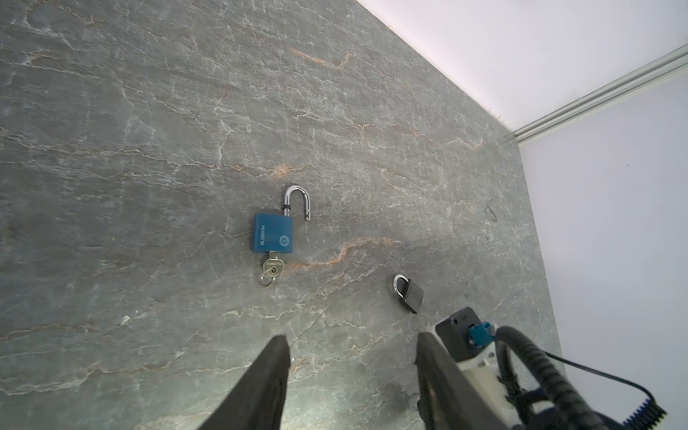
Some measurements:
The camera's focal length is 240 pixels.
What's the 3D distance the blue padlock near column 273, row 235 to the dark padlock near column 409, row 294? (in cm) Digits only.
19.1

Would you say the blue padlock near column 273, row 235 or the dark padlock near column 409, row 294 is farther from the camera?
dark padlock

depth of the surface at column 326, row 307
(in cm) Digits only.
26.1

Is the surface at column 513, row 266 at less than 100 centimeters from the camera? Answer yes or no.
Yes

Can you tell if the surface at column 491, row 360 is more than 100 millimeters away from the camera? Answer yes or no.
Yes

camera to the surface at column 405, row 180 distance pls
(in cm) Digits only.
38.8

